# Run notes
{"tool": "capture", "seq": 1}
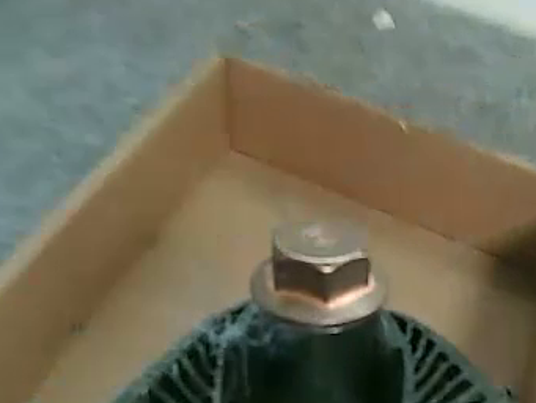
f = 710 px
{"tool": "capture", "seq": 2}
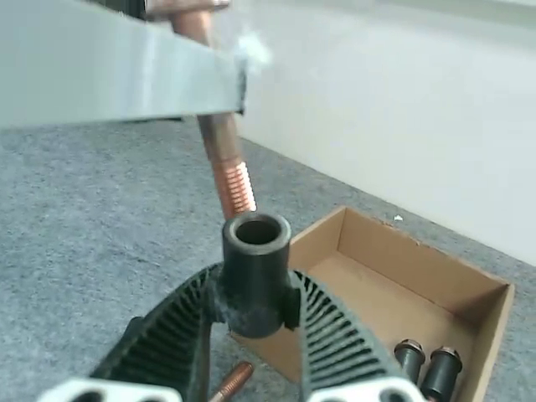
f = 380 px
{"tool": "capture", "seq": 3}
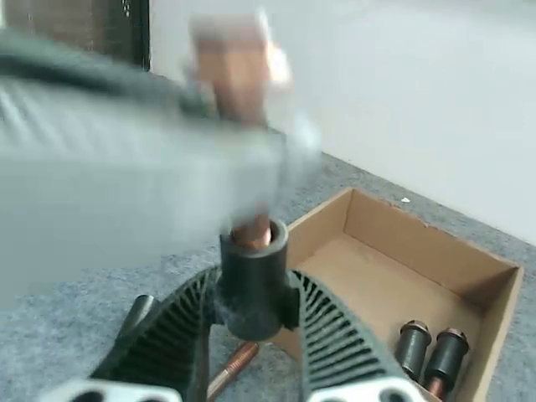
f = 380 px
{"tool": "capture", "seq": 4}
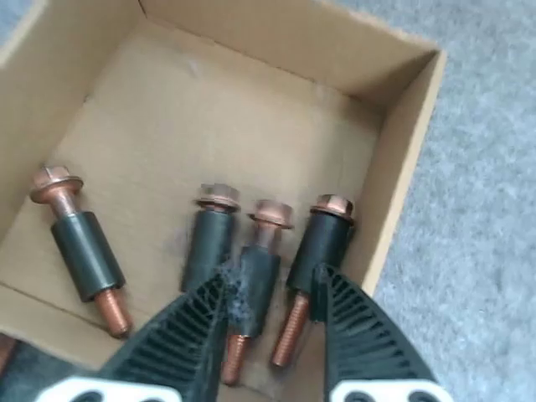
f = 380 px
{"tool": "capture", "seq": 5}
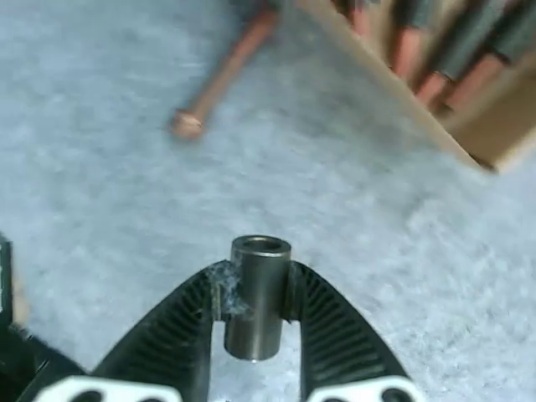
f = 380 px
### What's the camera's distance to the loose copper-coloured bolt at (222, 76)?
about 187mm

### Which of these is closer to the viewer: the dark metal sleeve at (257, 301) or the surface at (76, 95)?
the dark metal sleeve at (257, 301)

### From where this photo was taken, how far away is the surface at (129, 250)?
about 229mm

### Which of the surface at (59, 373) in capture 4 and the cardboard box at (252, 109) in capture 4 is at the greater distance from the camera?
the cardboard box at (252, 109) in capture 4

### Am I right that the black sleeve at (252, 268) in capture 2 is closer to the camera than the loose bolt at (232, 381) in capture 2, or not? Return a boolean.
true

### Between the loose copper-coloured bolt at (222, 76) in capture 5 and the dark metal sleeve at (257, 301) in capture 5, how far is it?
about 121mm

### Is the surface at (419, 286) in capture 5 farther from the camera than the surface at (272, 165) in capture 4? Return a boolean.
true

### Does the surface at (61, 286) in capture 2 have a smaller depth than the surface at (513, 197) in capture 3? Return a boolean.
true

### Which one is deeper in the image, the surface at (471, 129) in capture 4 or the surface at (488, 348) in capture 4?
the surface at (471, 129) in capture 4

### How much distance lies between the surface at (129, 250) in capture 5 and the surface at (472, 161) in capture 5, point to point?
about 192mm

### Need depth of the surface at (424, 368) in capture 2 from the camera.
about 267mm

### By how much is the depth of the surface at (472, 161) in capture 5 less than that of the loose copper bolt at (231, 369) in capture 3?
60mm

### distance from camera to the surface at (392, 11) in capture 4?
about 218mm

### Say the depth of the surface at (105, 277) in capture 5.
about 234mm

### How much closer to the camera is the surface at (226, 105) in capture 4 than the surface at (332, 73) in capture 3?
302mm

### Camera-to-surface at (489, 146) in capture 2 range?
about 406mm

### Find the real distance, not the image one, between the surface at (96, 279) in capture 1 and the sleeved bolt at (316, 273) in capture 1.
about 155mm

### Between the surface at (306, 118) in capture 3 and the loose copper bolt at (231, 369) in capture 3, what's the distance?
about 391mm

